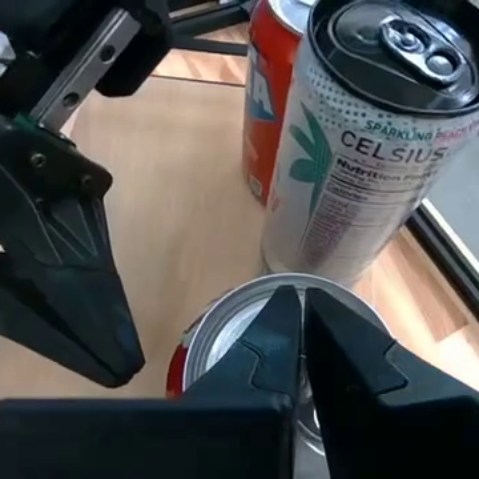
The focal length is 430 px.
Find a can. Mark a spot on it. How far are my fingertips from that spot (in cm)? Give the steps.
Where the fingertips would meet: at (310, 308), depth ≈ 10.9 cm
Can: at (399, 71), depth ≈ 10.9 cm
Ahead = object depth − fingertip depth = 10.9 − 10.9 = 0.0 cm
Right of the fingertips ≈ 2.3 cm
Down from the fingertips ≈ -6.0 cm
Distance = √(ahead² + right² + down²) = √(0.0² + 2.3² + (-6.0)²) = 6.4 cm
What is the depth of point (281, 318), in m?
0.085
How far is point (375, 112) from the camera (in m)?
0.104
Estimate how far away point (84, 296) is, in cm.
12.5
